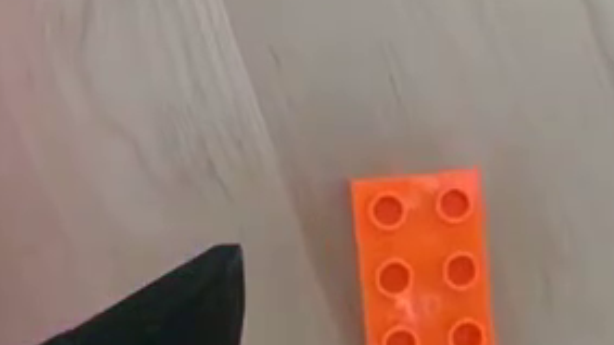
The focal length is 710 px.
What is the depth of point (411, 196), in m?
0.164
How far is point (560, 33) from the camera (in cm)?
18.6
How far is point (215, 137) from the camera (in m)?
0.178
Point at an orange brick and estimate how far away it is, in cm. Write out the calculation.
Position in the image: (424, 304)
Edge pixels: (363, 311), (488, 299)
Size in the image = √((488 − 363)² + (311 − 299)²) = 126 px
Physical size ≈ 2.9 cm
Distance from the camera = focal length × physical size / size in the image = 710 × 2.9 / 126 = 16.3 cm
